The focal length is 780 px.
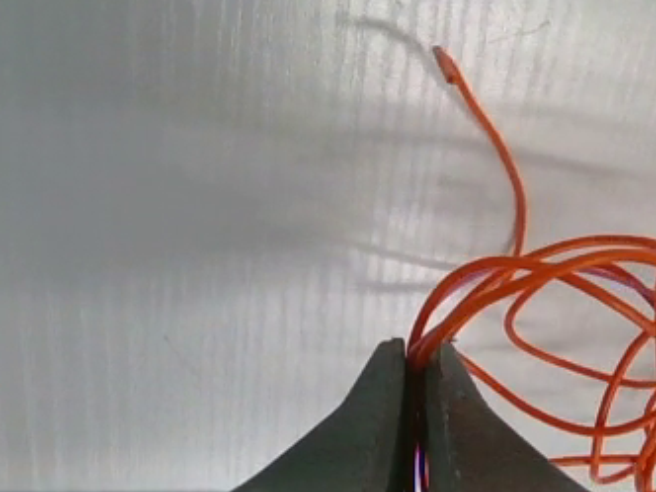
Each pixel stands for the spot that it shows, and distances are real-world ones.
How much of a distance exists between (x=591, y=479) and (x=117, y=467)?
0.13 meters

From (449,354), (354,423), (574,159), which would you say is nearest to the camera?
(354,423)

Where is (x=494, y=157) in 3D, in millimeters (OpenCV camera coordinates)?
(39, -21, 184)

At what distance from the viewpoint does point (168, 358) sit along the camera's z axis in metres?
0.19

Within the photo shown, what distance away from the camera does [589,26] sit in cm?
17.6

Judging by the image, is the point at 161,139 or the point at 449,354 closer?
the point at 449,354

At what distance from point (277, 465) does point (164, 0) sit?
0.358 feet

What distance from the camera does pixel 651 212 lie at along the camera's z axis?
0.641 feet

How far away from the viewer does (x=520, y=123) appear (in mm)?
182

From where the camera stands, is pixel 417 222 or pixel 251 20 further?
pixel 417 222

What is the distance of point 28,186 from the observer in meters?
0.17

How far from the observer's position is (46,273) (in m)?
0.18

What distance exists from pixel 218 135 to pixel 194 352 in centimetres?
5.4

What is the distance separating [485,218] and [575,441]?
0.240ft

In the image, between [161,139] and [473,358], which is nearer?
[161,139]

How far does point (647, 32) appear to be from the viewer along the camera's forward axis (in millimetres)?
178

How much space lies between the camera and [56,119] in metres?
0.17

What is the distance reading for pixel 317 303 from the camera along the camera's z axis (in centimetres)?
19.2

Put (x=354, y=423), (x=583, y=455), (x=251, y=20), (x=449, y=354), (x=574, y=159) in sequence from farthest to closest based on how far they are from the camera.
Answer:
1. (x=583, y=455)
2. (x=574, y=159)
3. (x=251, y=20)
4. (x=449, y=354)
5. (x=354, y=423)

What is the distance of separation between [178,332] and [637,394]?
0.12 meters

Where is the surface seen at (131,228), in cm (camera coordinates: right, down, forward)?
(-4.5, -0.4, 17.9)

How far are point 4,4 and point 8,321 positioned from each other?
69mm

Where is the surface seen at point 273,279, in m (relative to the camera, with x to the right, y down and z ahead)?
(-0.014, 0.008, 0.188)
